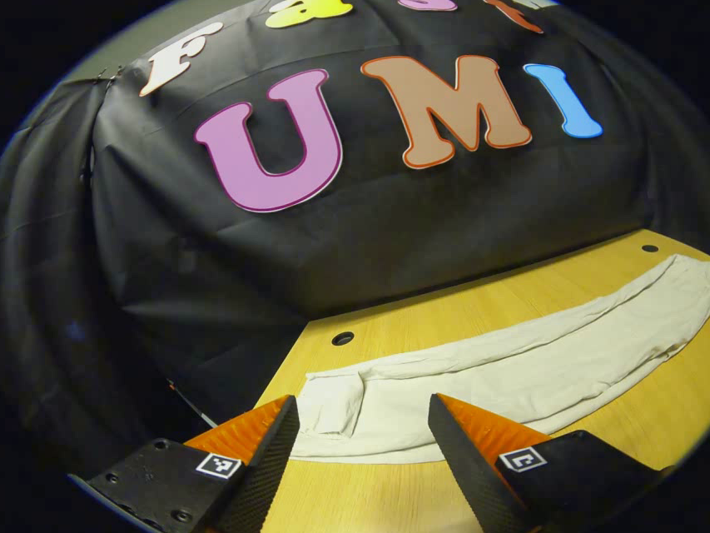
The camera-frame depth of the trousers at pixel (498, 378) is 268 millimetres.
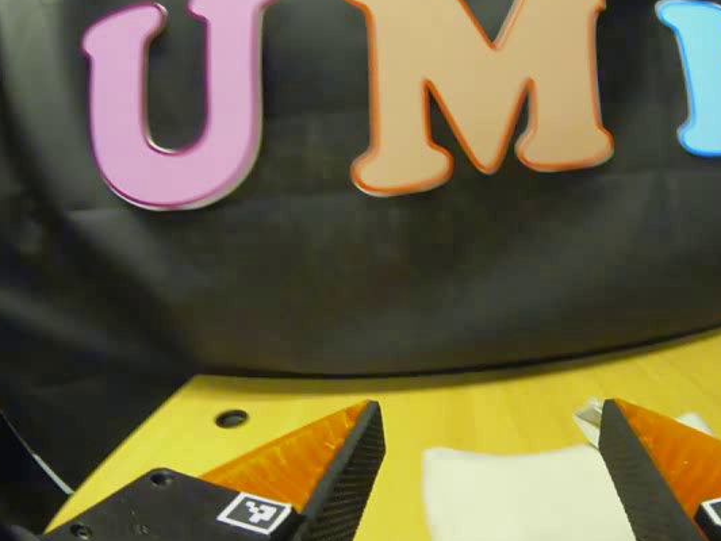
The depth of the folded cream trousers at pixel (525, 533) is 277 millimetres.
